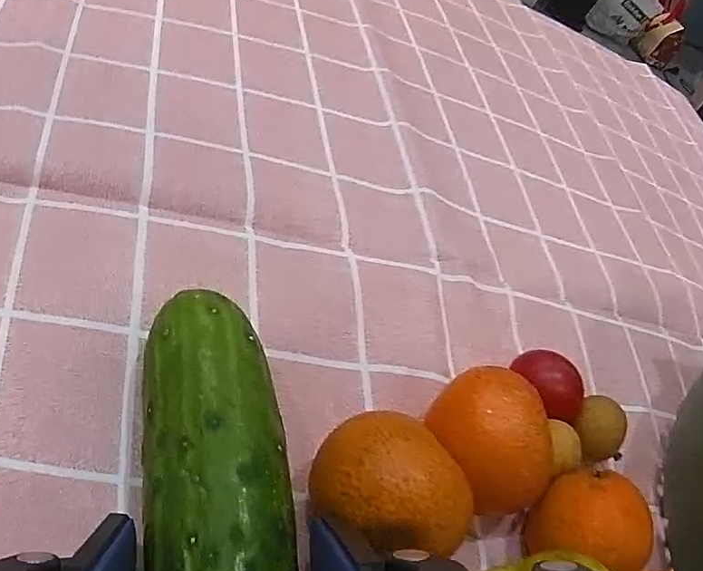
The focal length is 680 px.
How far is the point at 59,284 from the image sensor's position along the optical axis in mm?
196

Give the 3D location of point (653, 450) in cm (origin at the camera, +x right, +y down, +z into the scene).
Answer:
(14.0, 6.9, 27.9)

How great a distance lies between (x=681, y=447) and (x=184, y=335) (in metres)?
0.201

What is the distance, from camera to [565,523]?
198mm

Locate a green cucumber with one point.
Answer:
(219, 505)

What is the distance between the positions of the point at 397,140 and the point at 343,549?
9.32 inches

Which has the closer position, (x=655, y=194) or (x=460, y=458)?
(x=460, y=458)

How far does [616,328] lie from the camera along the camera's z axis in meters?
0.316

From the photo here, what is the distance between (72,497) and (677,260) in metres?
0.375

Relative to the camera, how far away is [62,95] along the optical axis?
24.6 cm

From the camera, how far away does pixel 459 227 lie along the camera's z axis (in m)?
0.300

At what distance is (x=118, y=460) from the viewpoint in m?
0.172

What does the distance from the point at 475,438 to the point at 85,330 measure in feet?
0.396

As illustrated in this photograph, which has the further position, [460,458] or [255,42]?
[255,42]

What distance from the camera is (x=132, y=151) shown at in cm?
24.3

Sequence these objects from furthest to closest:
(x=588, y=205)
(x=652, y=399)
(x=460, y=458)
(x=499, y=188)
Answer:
1. (x=588, y=205)
2. (x=499, y=188)
3. (x=652, y=399)
4. (x=460, y=458)

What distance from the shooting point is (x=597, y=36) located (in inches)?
78.92

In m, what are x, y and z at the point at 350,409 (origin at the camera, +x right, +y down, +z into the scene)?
(0.000, 0.040, 0.217)

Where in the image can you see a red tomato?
[547,382]
